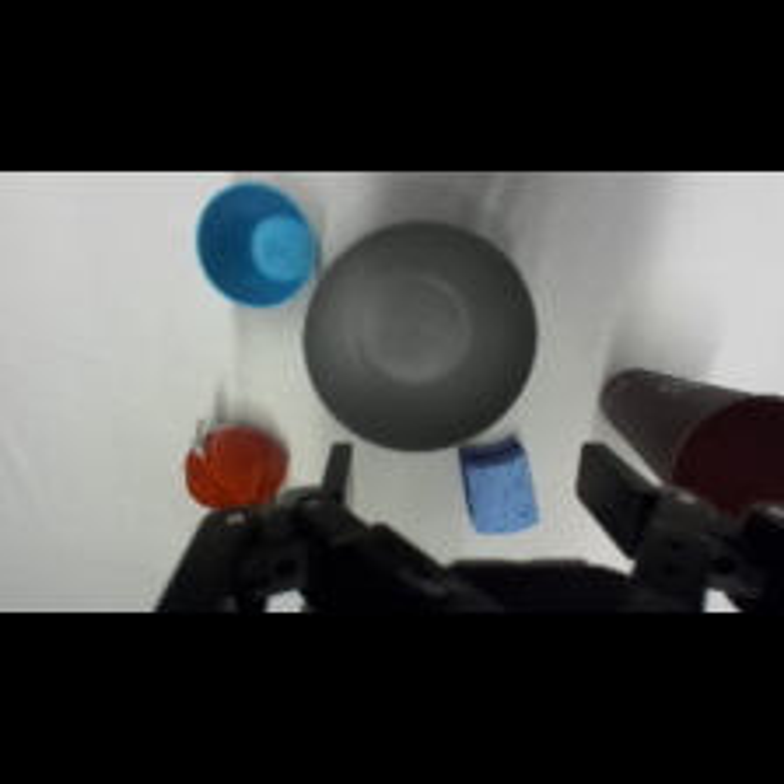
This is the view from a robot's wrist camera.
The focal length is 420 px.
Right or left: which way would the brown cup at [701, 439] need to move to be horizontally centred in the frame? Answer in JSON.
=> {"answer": "left"}
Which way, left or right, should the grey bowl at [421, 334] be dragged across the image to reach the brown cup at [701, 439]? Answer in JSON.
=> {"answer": "right"}
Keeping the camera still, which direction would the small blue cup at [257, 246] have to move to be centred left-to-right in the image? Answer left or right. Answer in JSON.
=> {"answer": "right"}
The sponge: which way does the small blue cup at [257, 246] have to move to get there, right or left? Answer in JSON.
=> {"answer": "right"}
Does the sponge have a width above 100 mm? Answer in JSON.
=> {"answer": false}
